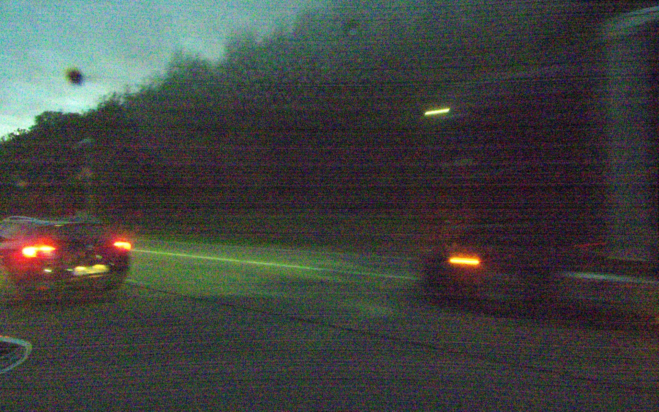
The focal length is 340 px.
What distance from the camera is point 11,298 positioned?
6.14 m

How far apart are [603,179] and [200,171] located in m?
37.5

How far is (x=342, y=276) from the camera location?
859cm

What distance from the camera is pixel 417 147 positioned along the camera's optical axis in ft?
75.4

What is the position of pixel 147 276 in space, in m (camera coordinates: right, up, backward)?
(-2.94, -0.99, -5.43)

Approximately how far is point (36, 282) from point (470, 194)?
6647 millimetres

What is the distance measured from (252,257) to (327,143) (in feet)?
56.4

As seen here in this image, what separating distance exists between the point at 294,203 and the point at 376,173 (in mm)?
6821

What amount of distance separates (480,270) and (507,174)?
1460 millimetres

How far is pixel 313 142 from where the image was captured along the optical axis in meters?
26.9

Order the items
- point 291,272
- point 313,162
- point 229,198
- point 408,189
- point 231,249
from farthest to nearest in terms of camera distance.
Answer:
point 229,198 → point 313,162 → point 408,189 → point 231,249 → point 291,272

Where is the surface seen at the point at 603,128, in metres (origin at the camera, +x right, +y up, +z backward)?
(3.56, 1.04, -4.38)

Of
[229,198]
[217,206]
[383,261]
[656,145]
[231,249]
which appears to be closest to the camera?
[656,145]

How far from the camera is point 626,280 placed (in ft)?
14.2

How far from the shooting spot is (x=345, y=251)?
45.9ft

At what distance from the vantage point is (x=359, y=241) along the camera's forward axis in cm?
1653

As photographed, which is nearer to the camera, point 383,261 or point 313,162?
point 383,261

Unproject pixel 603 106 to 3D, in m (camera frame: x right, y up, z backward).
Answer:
(3.58, 1.33, -4.40)

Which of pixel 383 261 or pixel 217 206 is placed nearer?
pixel 383 261

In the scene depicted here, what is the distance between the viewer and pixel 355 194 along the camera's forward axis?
24.0 meters

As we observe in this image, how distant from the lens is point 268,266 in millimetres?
10097

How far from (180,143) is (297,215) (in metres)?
27.1

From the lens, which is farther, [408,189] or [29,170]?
[29,170]
